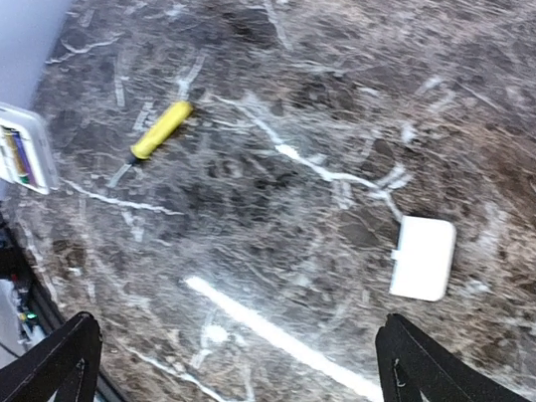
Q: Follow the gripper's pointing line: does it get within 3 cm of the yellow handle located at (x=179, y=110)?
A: Nope
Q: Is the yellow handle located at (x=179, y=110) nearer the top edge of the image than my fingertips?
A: Yep
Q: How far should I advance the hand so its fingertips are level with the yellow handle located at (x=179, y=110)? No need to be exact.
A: About 27 cm
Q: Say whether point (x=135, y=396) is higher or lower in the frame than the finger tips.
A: Lower
